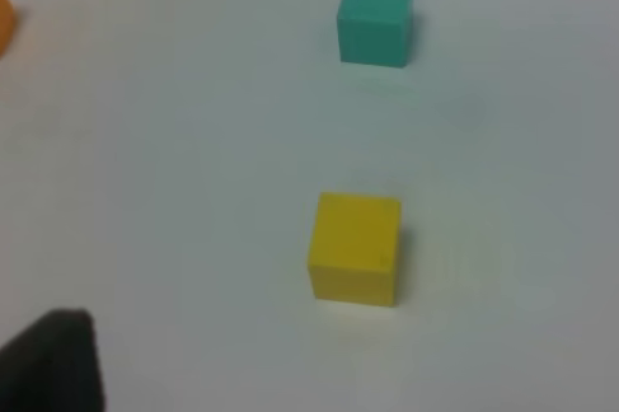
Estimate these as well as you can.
Are your fingers closer to the loose teal cube at <375, 18> or the loose yellow cube at <353, 246>?
=> Go with the loose yellow cube.
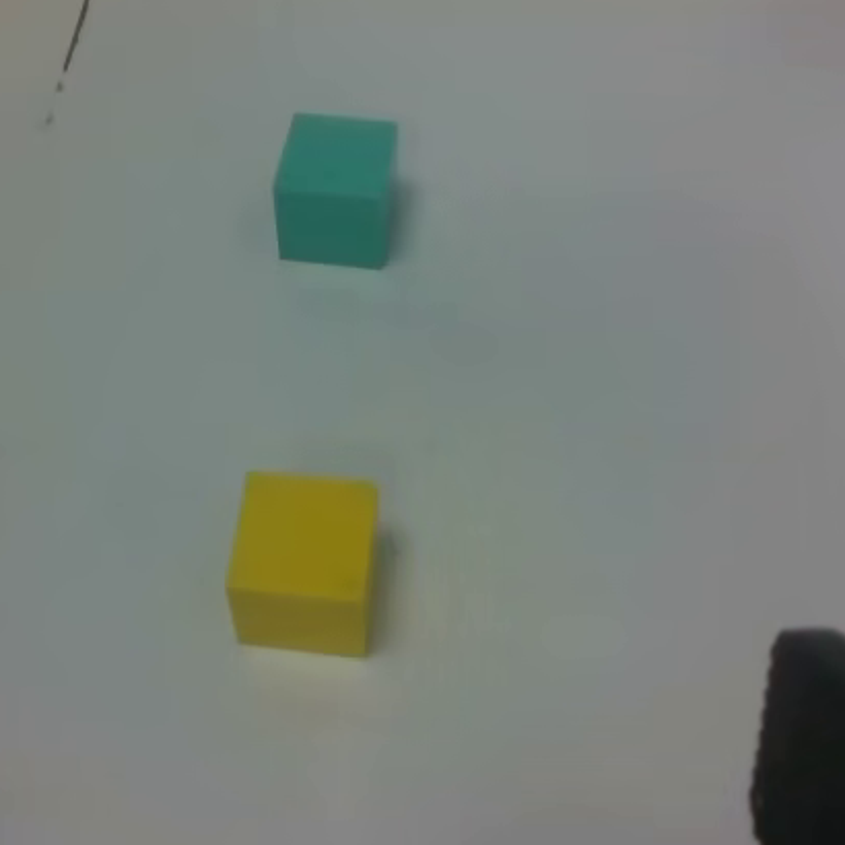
Are your fingers closer to the loose matte teal-green cube at <334, 190> or the loose matte yellow cube at <303, 559>?
=> Go with the loose matte yellow cube.
